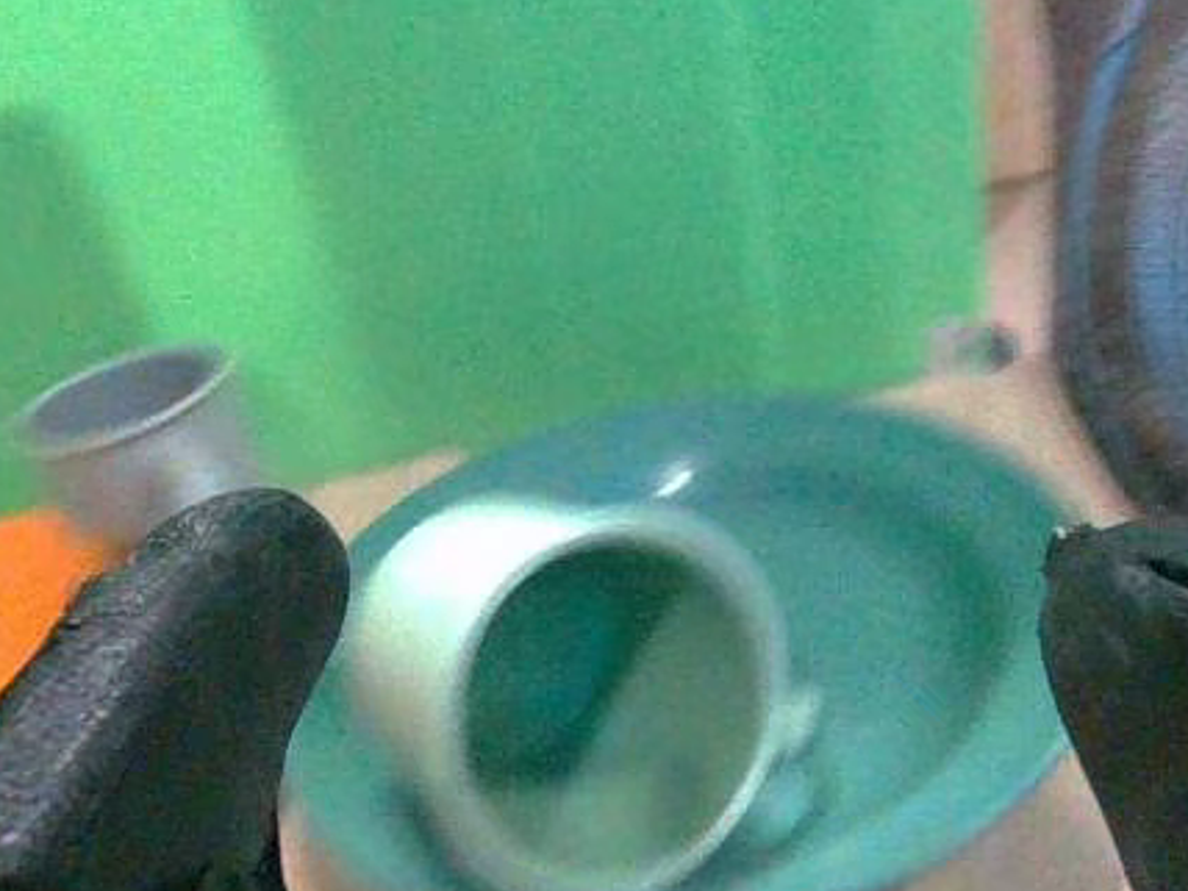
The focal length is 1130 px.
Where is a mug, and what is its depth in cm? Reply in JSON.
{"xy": [545, 759], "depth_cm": 28.2}
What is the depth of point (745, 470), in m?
0.364
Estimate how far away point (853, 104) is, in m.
0.380
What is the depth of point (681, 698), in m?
0.263
